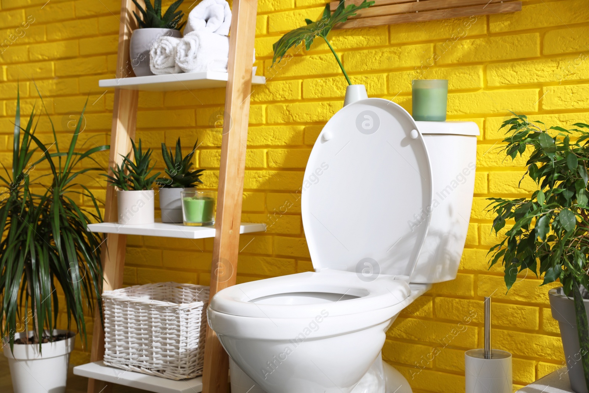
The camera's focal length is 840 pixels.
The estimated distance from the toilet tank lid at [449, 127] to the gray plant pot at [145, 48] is 0.9 m.
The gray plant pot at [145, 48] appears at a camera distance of 2.4 m.
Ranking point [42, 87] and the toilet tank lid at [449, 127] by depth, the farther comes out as point [42, 87].
